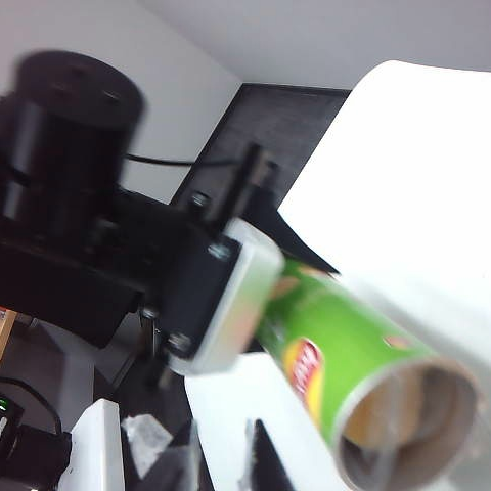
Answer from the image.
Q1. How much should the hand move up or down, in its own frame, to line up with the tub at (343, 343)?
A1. Down by 2.8 inches

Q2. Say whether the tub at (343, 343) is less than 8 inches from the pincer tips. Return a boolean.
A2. True

